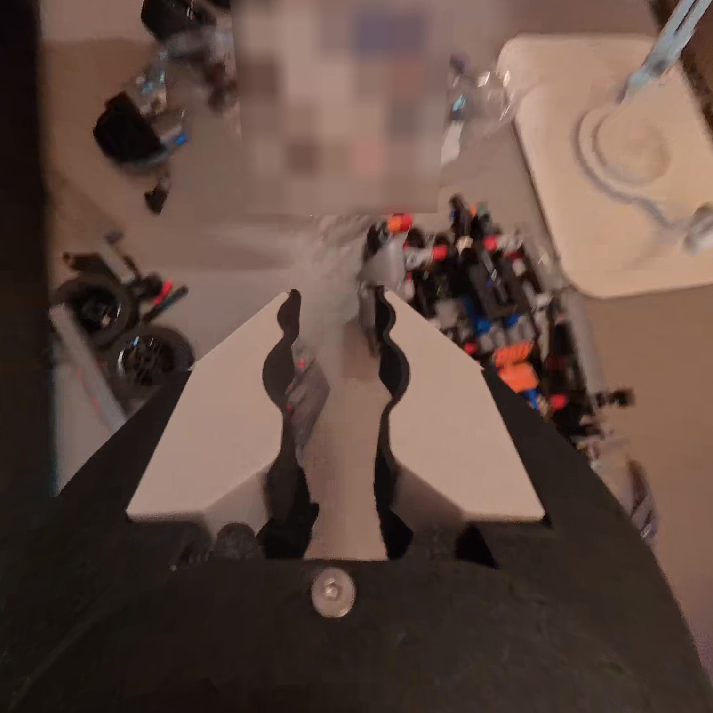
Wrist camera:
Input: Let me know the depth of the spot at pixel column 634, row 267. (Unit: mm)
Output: About 282 millimeters.
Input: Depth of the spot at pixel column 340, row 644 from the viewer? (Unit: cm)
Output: 4.8 centimeters from the camera.
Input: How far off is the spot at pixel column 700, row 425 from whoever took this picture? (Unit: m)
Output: The depth is 0.272 meters.
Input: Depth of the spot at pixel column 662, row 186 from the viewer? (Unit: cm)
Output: 29.6 centimeters, roughly.
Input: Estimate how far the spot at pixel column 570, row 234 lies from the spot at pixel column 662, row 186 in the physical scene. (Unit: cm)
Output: It comes to 9.4 centimeters.
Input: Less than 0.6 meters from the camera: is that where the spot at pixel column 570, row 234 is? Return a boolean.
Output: True
